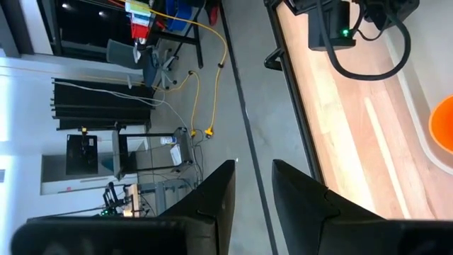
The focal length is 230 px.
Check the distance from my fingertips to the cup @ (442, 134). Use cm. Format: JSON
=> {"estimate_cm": 34.6}
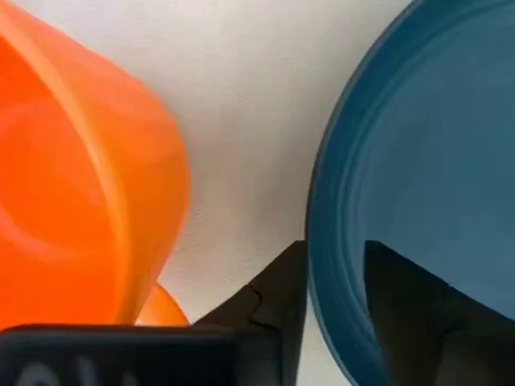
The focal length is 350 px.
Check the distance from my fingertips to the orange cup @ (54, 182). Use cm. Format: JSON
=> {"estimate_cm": 10.1}
